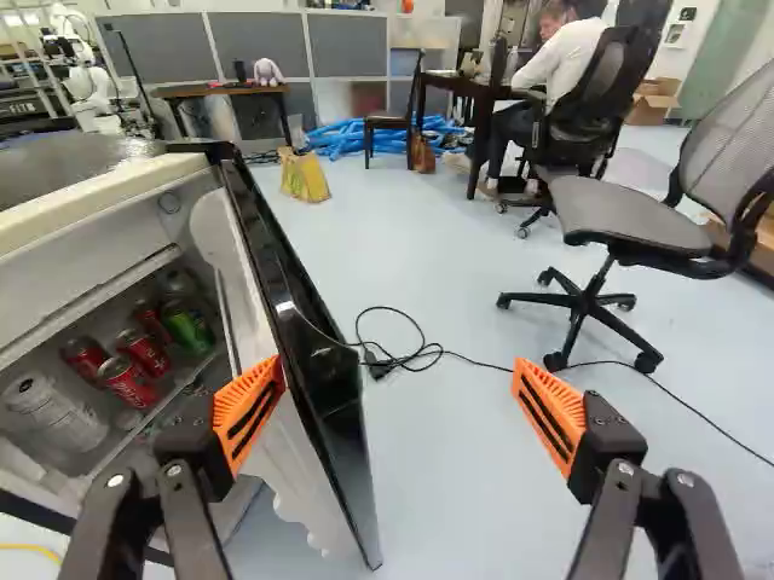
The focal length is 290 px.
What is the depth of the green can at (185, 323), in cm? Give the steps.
Physical span ≈ 13.0 cm
Opposite edges: (170, 301), (206, 352)
Span in the image = sqrt((206 - 170)^2 + (352 - 301)^2) = 62 px
Depth = focal length * physical span / span in the image = 290 * 13.0 / 62 = 60.8 cm
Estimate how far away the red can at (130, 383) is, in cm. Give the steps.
Physical span ≈ 10.8 cm
Opposite edges: (108, 361), (151, 404)
Span in the image = sqrt((151 - 108)^2 + (404 - 361)^2) = 61 px
Depth = focal length * physical span / span in the image = 290 * 10.8 / 61 = 51.3 cm
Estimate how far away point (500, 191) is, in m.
2.323
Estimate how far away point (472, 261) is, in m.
1.685
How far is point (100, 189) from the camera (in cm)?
32.1
